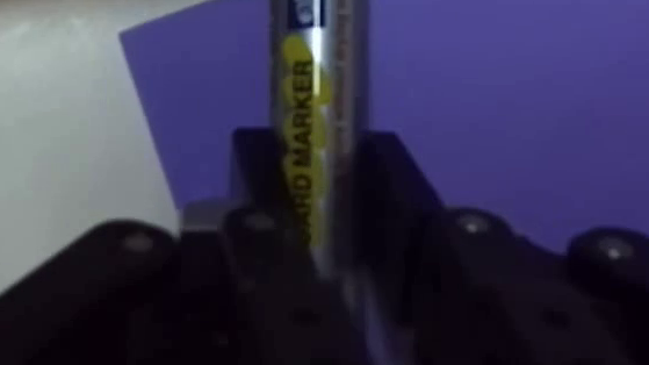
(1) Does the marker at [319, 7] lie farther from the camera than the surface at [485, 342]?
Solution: Yes
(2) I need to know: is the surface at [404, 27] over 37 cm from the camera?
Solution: No
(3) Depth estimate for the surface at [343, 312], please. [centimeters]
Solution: 10.3 cm
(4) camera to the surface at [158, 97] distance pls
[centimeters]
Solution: 17.8 cm
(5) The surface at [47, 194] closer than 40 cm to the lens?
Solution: Yes
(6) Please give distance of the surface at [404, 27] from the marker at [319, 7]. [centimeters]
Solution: 3.7 cm
